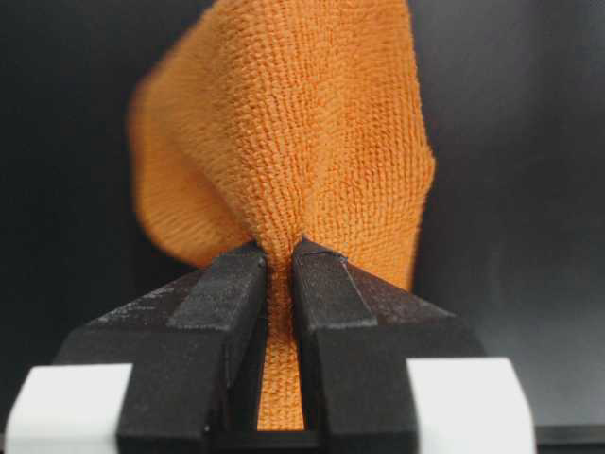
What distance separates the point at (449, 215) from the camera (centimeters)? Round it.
about 22 centimeters
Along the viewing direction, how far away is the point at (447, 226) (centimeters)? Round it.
about 22 centimeters
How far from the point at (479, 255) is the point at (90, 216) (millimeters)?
about 142 millimeters
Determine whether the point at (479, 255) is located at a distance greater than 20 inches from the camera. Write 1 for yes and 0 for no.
0
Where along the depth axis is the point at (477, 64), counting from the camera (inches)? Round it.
about 8 inches
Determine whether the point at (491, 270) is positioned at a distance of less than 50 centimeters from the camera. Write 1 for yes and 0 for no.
1
